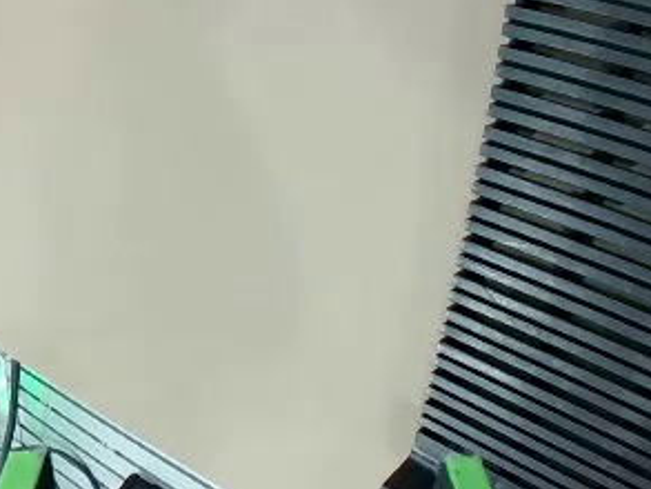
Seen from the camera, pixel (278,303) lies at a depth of 17 inches.
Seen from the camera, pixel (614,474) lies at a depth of 12 inches.
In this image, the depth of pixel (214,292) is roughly 18 inches.
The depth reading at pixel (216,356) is 18 inches.
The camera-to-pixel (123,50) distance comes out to 18 inches.
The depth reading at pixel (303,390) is 17 inches.
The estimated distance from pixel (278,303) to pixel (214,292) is 2 inches.
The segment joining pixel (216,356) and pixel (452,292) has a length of 7 inches.
